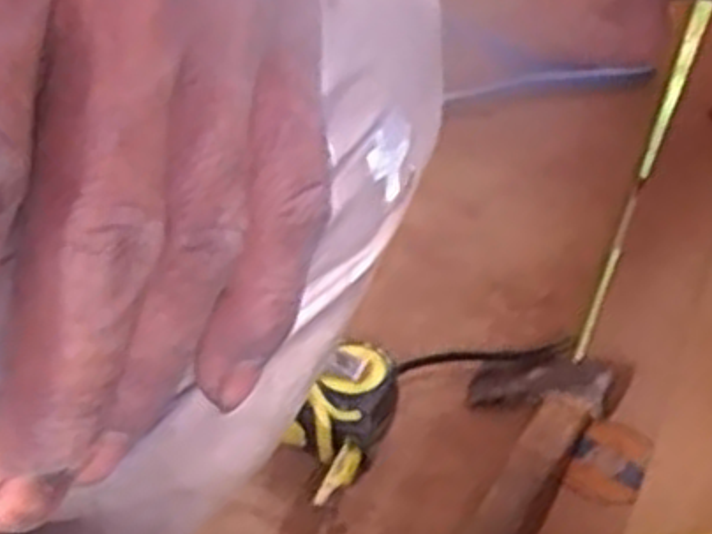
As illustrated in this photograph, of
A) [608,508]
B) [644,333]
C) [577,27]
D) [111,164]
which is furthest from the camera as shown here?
[577,27]

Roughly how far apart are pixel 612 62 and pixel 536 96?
0.07 m

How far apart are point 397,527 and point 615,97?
50.3 cm

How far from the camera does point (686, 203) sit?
0.92m

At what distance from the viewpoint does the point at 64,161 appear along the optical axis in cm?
17.2

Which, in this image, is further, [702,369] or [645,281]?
[645,281]

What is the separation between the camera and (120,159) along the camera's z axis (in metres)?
0.17

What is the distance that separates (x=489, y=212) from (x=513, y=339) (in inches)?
5.78

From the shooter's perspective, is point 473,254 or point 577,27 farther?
point 577,27

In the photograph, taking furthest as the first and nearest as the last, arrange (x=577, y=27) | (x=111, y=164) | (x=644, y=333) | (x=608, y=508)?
(x=577, y=27) > (x=644, y=333) > (x=608, y=508) > (x=111, y=164)

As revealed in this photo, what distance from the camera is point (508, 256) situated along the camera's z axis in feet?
2.84

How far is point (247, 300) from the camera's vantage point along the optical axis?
0.22m

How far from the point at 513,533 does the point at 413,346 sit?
0.18 m

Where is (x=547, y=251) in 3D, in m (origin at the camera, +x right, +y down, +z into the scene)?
(0.146, -0.012, 0.878)

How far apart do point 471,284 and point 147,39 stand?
67.2cm

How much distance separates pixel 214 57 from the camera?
0.19 m

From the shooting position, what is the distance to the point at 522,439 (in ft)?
2.27

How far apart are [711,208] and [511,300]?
20.2 centimetres

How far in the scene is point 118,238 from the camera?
0.572 feet

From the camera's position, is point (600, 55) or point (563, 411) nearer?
point (563, 411)

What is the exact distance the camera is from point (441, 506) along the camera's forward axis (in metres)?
0.69

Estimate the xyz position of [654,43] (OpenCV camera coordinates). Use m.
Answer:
(0.266, -0.199, 1.016)

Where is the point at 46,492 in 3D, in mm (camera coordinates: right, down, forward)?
(-52, 38, 189)
